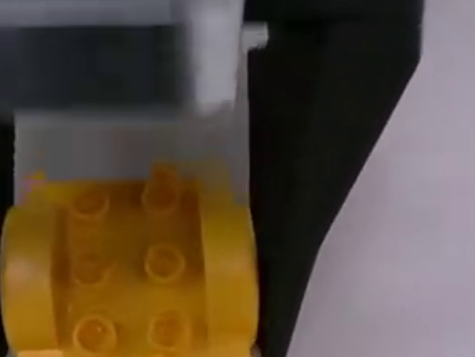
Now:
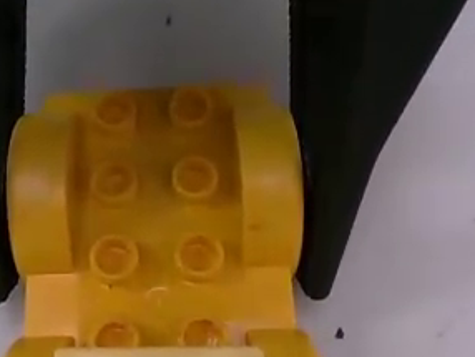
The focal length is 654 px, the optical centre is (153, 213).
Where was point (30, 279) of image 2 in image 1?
[21, 355]
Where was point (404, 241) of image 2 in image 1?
[349, 314]
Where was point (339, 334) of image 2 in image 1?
out of view
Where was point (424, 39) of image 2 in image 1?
[346, 161]
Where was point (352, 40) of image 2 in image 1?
[289, 163]
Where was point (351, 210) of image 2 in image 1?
[296, 295]
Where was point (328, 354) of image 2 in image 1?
out of view
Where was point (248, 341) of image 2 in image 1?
out of view
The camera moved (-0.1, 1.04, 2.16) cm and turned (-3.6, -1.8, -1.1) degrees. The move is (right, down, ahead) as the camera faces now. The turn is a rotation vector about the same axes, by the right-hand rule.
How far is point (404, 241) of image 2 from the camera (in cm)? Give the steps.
In image 1: (349, 314)
Lens distortion: small
Without the rotation = (349, 314) rotated by (3.6, 1.8, 1.1) degrees = (368, 277)
Shift in x = 368 − 404 = -36 px
Pixels from centre = 368 − 153 = 215 px
Depth = (focal length × move right − pixels from centre × move ahead) ÷ shift = (654 × (-0.1) − 215 × 2.16) ÷ (-36) = (-65.4 − 464.4) ÷ (-36) = -529.8 ÷ (-36) = 14.7 cm
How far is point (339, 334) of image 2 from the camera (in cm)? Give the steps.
In image 1: out of view, so can't triangulate
Depth by eye ≈ 14.2 cm
